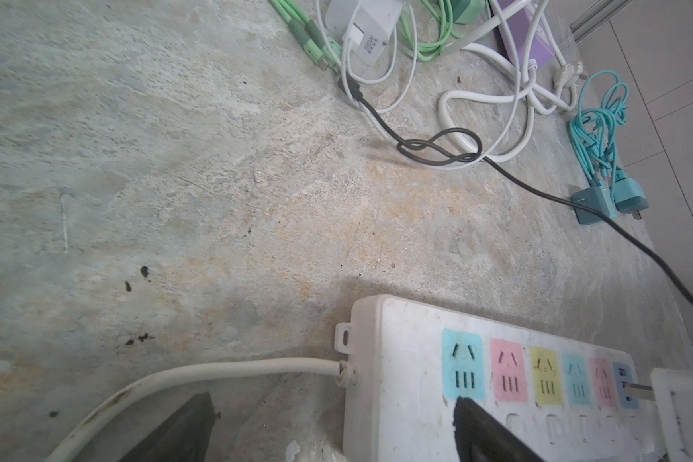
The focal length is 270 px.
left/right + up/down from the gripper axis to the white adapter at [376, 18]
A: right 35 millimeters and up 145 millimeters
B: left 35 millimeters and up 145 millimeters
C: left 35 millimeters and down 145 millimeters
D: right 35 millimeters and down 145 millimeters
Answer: A
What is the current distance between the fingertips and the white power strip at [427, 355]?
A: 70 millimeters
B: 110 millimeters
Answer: A
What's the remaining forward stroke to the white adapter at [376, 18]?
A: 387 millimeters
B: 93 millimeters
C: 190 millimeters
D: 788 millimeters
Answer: C
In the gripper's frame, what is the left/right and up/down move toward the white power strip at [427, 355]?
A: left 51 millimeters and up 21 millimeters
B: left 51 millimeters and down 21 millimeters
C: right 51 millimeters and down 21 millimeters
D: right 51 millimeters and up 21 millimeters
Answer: C
